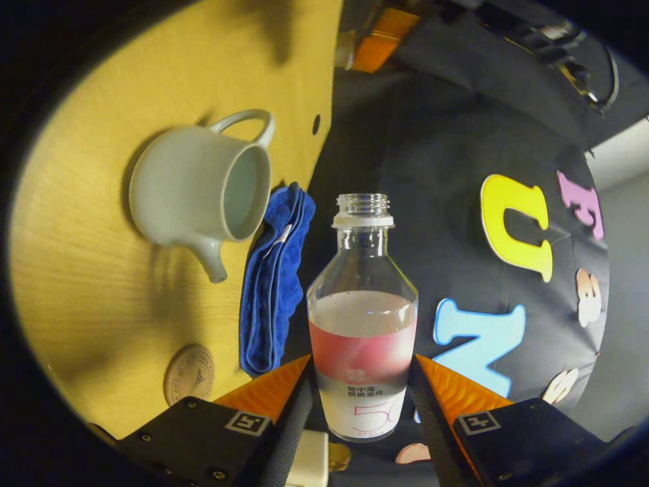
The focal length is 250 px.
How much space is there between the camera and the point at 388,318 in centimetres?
9.4

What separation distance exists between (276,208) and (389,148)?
1.474 ft

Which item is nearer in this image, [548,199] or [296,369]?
[296,369]

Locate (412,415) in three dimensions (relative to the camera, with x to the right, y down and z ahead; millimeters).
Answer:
(185, 455, 394)

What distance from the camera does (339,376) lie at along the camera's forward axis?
0.331 feet

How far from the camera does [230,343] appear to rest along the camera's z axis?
0.834 feet

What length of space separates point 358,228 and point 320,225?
0.463m

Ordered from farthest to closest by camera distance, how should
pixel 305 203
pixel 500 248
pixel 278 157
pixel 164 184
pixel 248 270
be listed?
pixel 500 248, pixel 305 203, pixel 278 157, pixel 248 270, pixel 164 184

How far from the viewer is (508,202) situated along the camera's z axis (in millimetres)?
560

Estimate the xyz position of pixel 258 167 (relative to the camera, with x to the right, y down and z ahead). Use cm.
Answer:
(-4.2, -5.3, 13.8)

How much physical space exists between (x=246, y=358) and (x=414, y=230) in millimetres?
468

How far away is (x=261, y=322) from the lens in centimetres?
29.2

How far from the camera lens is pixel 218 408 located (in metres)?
0.067

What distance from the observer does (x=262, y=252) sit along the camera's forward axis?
1.046ft

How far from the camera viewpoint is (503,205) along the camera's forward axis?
557mm

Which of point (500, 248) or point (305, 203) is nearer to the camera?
point (305, 203)

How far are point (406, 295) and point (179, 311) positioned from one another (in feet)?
0.552

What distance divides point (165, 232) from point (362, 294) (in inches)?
3.97

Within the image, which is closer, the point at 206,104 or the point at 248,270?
the point at 206,104

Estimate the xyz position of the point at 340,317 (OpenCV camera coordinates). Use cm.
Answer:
(0.6, 3.6, 9.9)

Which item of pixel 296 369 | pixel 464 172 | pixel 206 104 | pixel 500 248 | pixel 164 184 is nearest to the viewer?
pixel 164 184

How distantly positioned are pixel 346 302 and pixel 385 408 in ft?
0.260

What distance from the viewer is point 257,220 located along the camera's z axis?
14.8 centimetres
